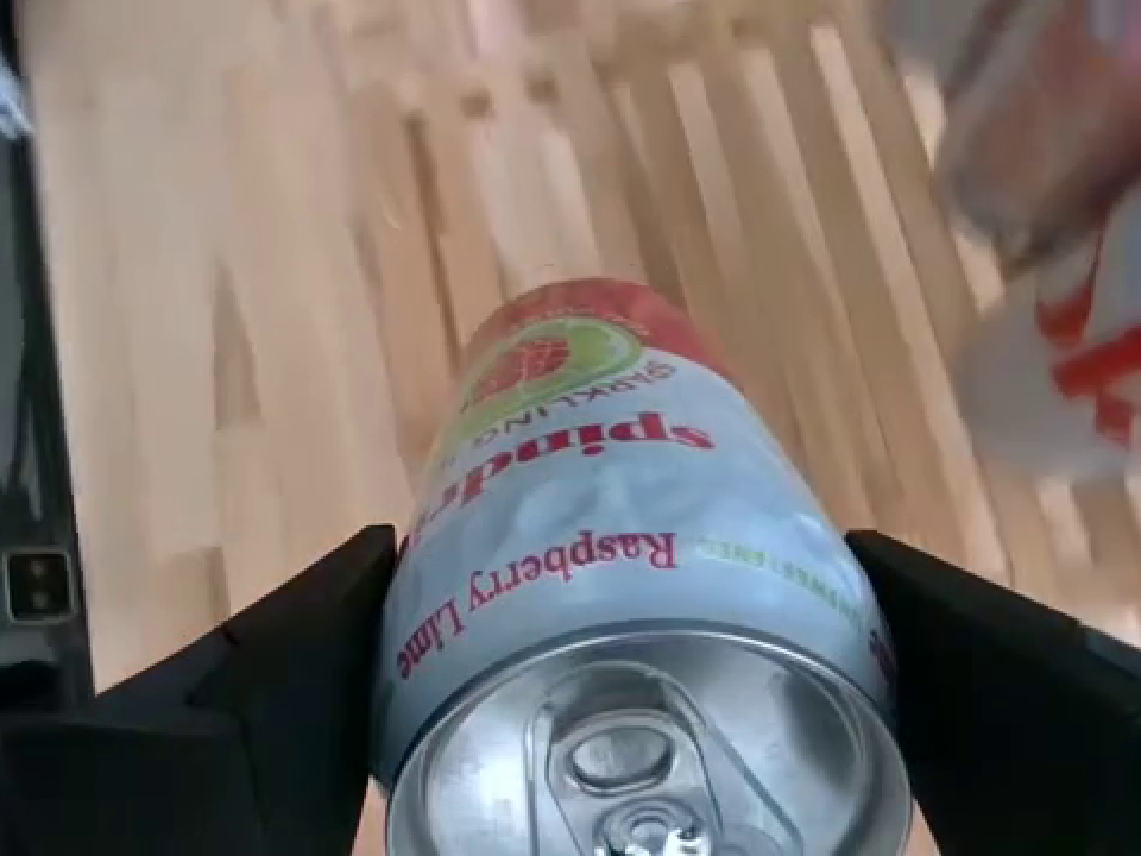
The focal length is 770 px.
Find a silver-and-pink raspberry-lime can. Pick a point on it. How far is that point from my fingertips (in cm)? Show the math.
Where the fingertips would meet: pixel (645, 560), depth ≈ 10.9 cm
Silver-and-pink raspberry-lime can: pixel (631, 624), depth ≈ 7.0 cm
Forward = object depth - fingertip depth = 7.0 - 10.9 = -3.9 cm
Right of the fingertips ≈ -0.5 cm
Down from the fingertips ≈ -0.1 cm
Straight-line distance = sqrt(forward^2 + right^2 + down^2) = sqrt((-3.9)^2 + (-0.5)^2 + (-0.1)^2) = 3.9 cm
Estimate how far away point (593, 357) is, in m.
0.109
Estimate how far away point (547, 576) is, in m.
0.075
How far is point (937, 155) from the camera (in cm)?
26.7
